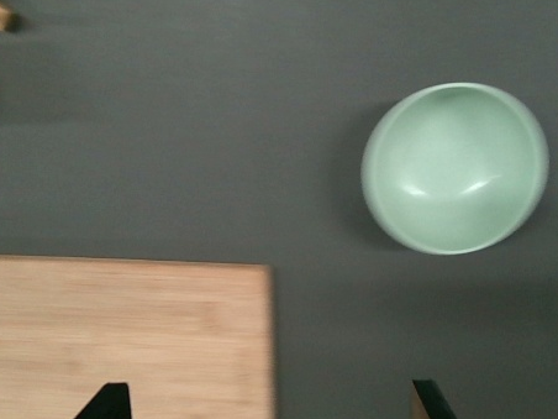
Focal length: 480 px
Q1. what is distance of the spot at 364,291 to the camera
Give it in centimetres. No need to be exact. Return JSON.
A1. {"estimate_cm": 46}

Q2. Could you estimate how far the spot at 301,162 is from the camera? Give it in centimetres. No need to be exact. Return JSON.
A2. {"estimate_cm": 44}

Q3. Estimate how far the spot at 233,129 lies from the spot at 220,95 in the physical scene. Give it in centimetres. No need to be exact. Return JSON.
A3. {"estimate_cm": 3}

Q4. Distance of the spot at 452,396 from the lens? Give it in centimetres. No need to be exact. Return JSON.
A4. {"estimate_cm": 47}

Q5. Is the spot at 233,129 less than 19 cm out from the lens? Return JSON.
A5. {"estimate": false}

Q6. Could you work out the distance between the spot at 452,396 and the spot at 432,141? Give it in centimetres. No need to be exact. Return JSON.
A6. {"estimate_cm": 26}

